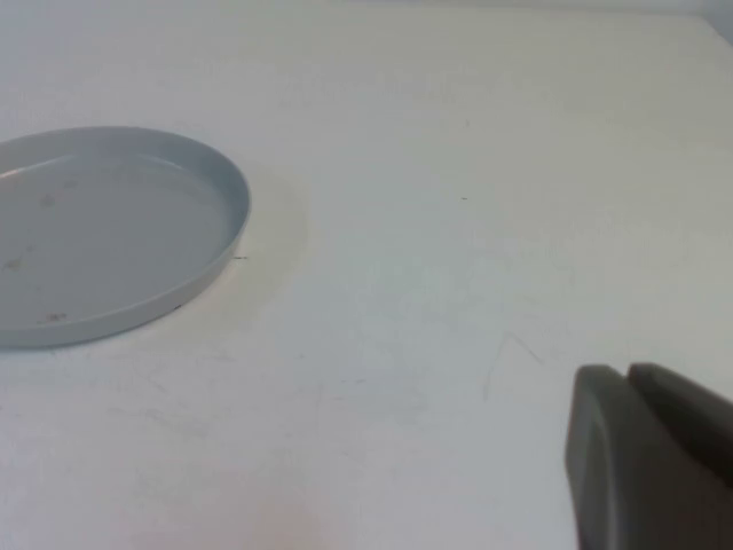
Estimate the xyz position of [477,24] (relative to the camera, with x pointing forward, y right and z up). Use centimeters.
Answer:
(65.2, 10.5, 24.8)

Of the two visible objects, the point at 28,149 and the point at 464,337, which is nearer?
the point at 464,337

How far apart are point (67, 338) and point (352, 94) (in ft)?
0.985

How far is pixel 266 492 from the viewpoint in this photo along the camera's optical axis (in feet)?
0.854

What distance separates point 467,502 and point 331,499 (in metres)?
0.051

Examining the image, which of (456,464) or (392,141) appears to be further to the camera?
(392,141)

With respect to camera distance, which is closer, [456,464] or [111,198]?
[456,464]

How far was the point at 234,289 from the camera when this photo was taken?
0.349m

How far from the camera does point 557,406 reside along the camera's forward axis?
0.298 meters

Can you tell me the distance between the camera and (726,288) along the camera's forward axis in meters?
0.363

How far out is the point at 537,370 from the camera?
313 millimetres

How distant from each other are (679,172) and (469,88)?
171mm

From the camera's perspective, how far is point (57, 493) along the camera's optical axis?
0.845 ft

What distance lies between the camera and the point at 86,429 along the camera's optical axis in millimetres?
280

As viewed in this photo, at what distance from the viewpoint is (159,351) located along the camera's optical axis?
1.032 feet

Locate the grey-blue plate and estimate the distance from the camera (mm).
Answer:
(225, 217), 392 mm

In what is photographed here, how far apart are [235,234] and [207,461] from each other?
0.144 meters

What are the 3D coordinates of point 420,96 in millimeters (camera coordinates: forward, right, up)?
(527, 43, 146)
